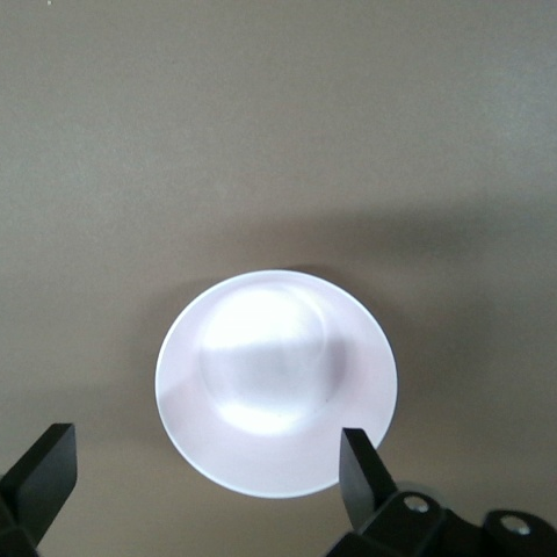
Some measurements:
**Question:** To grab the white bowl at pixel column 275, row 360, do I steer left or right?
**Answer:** Right.

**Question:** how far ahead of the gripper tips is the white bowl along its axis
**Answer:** 10.1 centimetres.

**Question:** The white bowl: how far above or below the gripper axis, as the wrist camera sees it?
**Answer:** Up by 0.8 centimetres.

